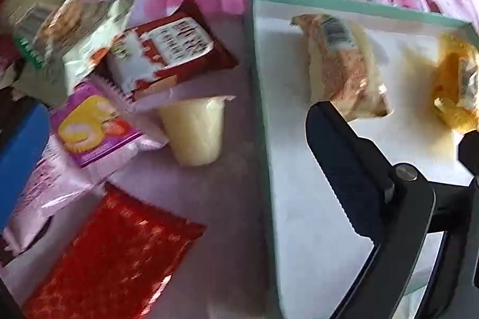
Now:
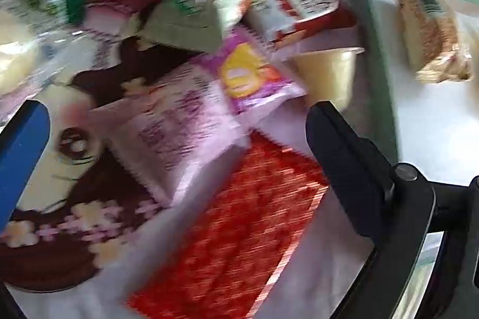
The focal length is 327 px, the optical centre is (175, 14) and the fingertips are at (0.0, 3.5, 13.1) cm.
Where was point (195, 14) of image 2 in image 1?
[45, 69]
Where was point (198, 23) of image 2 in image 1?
[49, 77]
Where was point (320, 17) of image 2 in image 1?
[190, 62]
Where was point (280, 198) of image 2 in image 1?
[136, 250]
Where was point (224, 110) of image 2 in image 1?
[65, 164]
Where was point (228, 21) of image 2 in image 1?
[76, 75]
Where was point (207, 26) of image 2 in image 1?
[56, 80]
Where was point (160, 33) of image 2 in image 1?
[27, 85]
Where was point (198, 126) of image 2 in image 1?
[38, 178]
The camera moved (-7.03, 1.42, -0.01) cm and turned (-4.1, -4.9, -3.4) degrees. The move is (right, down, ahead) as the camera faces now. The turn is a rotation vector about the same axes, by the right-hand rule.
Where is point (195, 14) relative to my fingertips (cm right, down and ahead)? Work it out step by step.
Match in image 1: (45, 69)
Lens distortion: small
Corrected for the turn = (45, 69) rotated by (4.1, 4.9, 3.4) degrees = (75, 37)
Disparity in x = 75 - 195 = -120 px
Pixels from centre = 75 - 175 = -100 px
Depth = (focal length * move right - pixels from centre * move ahead) / disparity = (327 * (-7.03) - (-100) * (-0.01)) / (-120) = (-2298.81 - 1) / (-120) = -2299.81 / (-120) = 19.2 cm
Right of the camera = (x - centre x) * depth / focal length = (195 - 175) * 19.2 / 327 = 1.2 cm
Down from the camera = (y - centre y) * depth / focal length = (14 - 14) * 19.2 / 327 = 0.0 cm
From the fingertips = (right, down, depth) - fingertips = (1.2, 0.0, 19.2) - (0.0, 3.5, 13.1) = (1.2, -3.5, 6.1) cm
Between the fingers? no
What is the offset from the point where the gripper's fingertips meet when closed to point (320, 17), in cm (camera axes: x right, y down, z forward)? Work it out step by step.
Match in image 1: (190, 62)
Lens distortion: too large to triangulate
Estimated depth ≈ 20.3 cm
Right of the camera ≈ 9.6 cm
Down from the camera ≈ 0.2 cm
From the fingertips = (right, down, depth) - fingertips = (9.6, 0.2, 20.3) - (0.0, 3.5, 13.1) = (9.6, -3.3, 7.2) cm
Between the fingers? no
